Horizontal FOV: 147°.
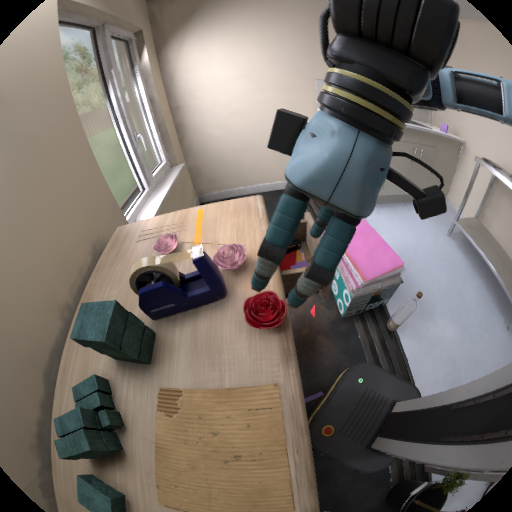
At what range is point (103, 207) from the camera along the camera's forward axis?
2.215 feet

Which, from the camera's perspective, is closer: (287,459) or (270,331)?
(287,459)

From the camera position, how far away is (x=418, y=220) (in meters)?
1.566

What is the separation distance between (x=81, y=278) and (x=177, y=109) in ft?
5.684

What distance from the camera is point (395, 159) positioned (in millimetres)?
1366

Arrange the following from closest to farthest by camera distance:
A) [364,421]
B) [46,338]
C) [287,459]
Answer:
[287,459] < [46,338] < [364,421]

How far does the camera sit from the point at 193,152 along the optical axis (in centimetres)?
178.7

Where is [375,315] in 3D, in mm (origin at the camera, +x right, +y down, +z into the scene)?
(737, 367, 1044)

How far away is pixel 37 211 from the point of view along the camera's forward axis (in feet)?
1.087

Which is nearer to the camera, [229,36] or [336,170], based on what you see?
[336,170]

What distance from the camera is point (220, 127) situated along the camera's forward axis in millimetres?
1634

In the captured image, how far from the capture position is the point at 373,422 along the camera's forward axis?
0.486 meters

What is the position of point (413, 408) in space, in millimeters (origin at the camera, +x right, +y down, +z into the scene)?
(513, 497, 366)

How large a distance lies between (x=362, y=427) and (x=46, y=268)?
122.0cm

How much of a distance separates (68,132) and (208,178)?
1669 millimetres

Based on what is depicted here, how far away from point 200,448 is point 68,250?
694mm

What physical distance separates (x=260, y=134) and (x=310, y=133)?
6.486ft

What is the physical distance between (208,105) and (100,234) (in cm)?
155.2

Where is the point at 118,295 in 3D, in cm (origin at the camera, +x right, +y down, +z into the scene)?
(-37.4, 10.7, 44.7)

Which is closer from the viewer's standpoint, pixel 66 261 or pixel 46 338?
pixel 46 338

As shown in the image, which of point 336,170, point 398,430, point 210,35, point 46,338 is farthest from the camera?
point 210,35

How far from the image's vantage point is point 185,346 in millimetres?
341

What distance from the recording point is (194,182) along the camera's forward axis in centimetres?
203.6
